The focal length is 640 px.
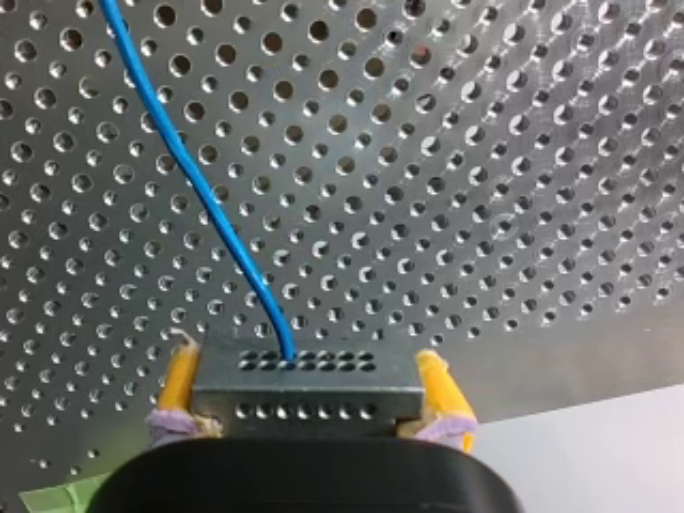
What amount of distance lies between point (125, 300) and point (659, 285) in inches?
10.92

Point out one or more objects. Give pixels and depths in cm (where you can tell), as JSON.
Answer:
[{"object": "blue cable", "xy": [184, 163]}, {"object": "grey connector", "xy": [304, 396], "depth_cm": 11.3}]

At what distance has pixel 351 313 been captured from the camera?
33.8cm

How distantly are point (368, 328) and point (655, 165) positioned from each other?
0.518ft

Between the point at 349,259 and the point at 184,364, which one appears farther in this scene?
the point at 349,259

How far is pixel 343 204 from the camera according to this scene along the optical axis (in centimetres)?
30.9

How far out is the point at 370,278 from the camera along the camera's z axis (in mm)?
331

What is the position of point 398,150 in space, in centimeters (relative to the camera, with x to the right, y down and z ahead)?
(2.6, -4.9, 29.9)

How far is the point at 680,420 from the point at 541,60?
0.243 meters

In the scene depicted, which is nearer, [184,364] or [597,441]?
[184,364]

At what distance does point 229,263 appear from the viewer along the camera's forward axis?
317 mm

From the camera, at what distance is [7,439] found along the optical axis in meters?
0.357

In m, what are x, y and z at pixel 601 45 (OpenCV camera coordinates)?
(0.111, -0.090, 0.287)

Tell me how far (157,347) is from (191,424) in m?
0.239

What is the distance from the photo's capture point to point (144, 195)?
29.6cm

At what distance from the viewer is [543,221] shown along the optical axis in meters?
0.325

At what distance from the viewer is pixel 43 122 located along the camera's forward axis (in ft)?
0.906

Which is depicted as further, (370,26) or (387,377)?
(370,26)
